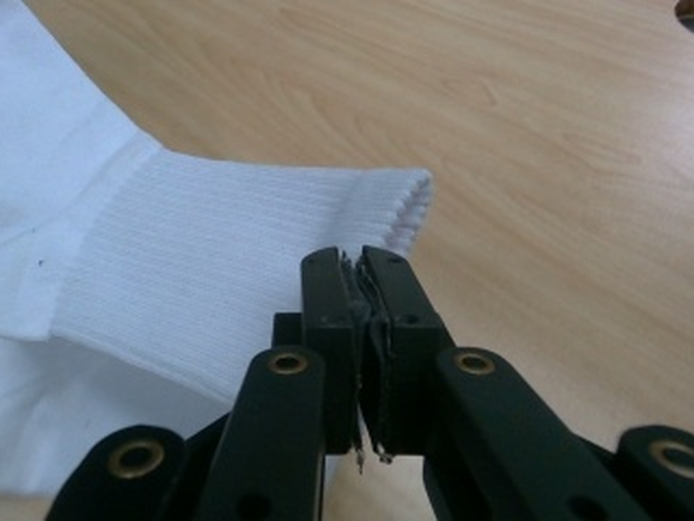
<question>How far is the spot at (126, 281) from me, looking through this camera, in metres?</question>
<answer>About 0.127 m</answer>
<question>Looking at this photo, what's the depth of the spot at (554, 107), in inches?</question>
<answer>About 10.0 in</answer>
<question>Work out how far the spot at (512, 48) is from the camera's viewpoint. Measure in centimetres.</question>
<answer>About 27.8 cm</answer>
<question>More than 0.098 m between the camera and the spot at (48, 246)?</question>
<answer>Yes</answer>
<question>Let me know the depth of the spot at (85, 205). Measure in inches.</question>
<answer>About 6.0 in</answer>
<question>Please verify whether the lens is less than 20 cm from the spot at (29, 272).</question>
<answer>Yes</answer>
